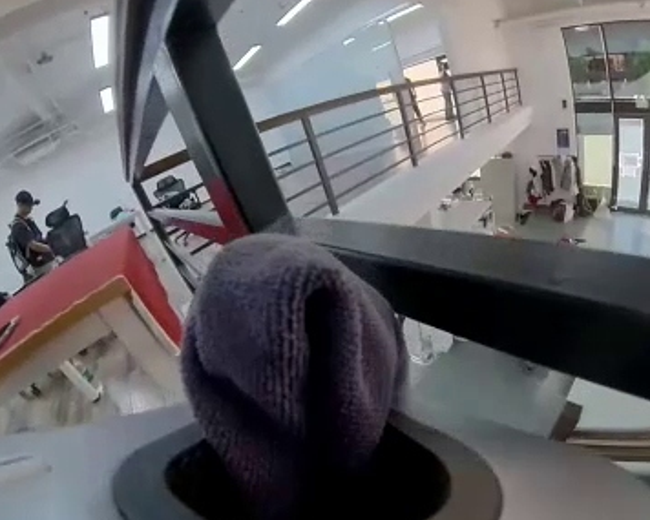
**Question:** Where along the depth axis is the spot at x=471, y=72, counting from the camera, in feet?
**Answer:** around 9.8 feet

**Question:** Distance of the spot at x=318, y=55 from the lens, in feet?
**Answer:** around 13.7 feet

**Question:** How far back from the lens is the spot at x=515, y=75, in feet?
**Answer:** around 13.0 feet

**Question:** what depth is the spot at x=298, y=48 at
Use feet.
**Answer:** around 14.2 feet

